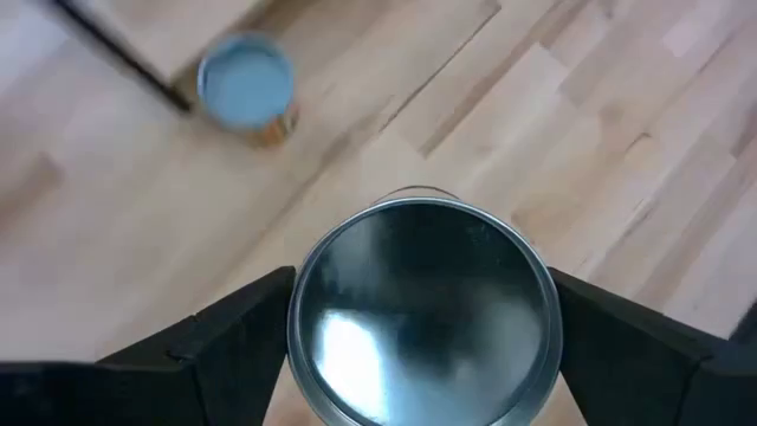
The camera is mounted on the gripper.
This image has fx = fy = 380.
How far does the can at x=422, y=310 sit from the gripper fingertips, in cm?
Looks like 1.4 centimeters.
